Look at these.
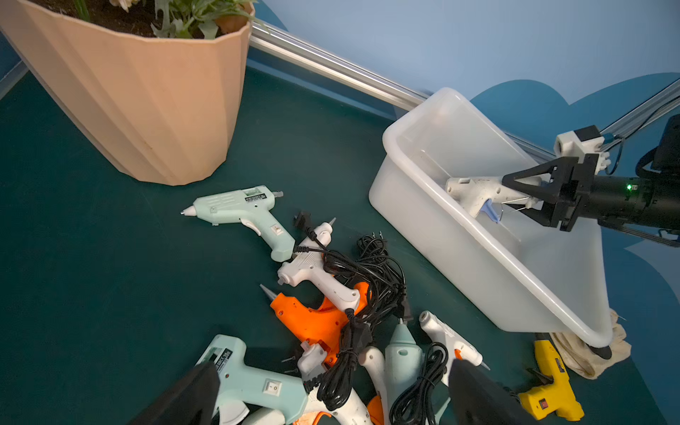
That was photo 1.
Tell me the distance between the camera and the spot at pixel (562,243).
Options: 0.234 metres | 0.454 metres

0.454 metres

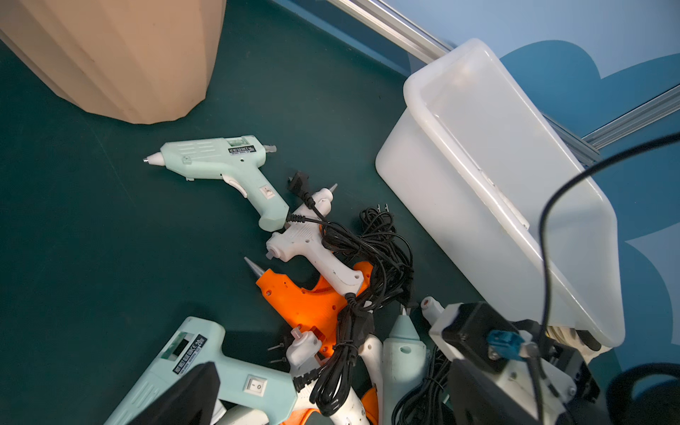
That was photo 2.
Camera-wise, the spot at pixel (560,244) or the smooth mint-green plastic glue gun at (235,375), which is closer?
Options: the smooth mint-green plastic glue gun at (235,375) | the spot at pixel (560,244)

the smooth mint-green plastic glue gun at (235,375)

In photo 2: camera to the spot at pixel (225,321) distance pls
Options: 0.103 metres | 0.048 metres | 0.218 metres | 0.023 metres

0.218 metres

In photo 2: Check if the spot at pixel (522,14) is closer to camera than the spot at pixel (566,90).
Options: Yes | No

Yes

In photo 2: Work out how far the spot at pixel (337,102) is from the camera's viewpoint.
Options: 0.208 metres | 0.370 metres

0.370 metres

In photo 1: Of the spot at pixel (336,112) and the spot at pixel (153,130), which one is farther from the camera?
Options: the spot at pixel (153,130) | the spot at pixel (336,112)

the spot at pixel (336,112)

